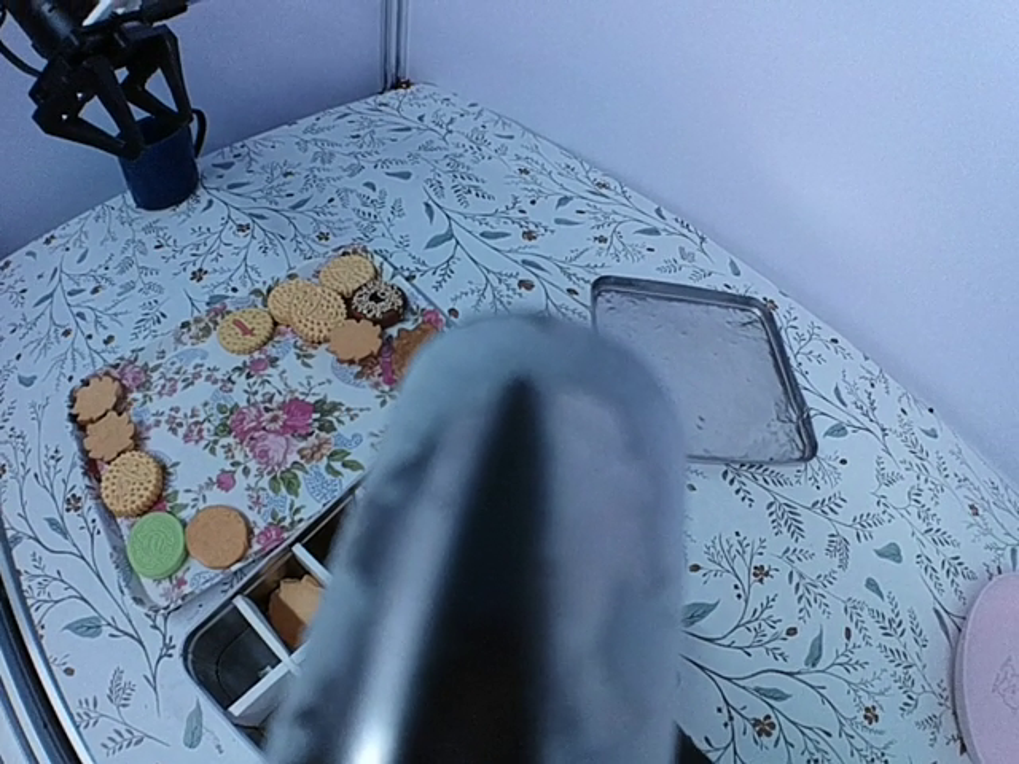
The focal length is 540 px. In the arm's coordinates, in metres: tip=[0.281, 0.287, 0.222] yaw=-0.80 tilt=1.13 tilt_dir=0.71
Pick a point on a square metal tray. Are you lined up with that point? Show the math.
Square metal tray: pixel (709, 343)
Where the gripper would land if lowered straight down: (472, 720)
Offset right in the image ≈ 0.202 m
Offset up in the image ≈ 0.294 m
Image right, in the arm's axes = (cos(yaw), sin(yaw)) = (cos(-0.80), sin(-0.80)) = (0.697, -0.717)
Image up, in the arm's axes = (-sin(yaw), cos(yaw)) = (0.717, 0.697)
Move = offset right × image right + offset up × image up = 0.202 × (0.697, -0.717) + 0.294 × (0.717, 0.697) = (0.352, 0.060) m
Target = tip + move = (0.281, 0.287) + (0.352, 0.060) = (0.633, 0.347) m
Distance to move = √(0.352² + 0.060²) = 0.357 m
Lined up (within 0.02 m)? 0.357 ≥ 0.02, so no
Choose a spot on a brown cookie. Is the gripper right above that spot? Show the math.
Brown cookie: pixel (217, 532)
Where the gripper would land if lowered straight down: (472, 720)
Offset right in the image ≈ -0.161 m
Offset up in the image ≈ 0.097 m
Image right, in the arm's axes = (cos(yaw), sin(yaw)) = (cos(-0.80), sin(-0.80)) = (0.697, -0.717)
Image up, in the arm's axes = (-sin(yaw), cos(yaw)) = (0.717, 0.697)
Move = offset right × image right + offset up × image up = -0.161 × (0.697, -0.717) + 0.097 × (0.717, 0.697) = (-0.043, 0.183) m
Target = tip + move = (0.281, 0.287) + (-0.043, 0.183) = (0.238, 0.470) m
Distance to move = √((-0.043)² + 0.183²) = 0.188 m
Lined up (within 0.02 m)? 0.188 ≥ 0.02, so no
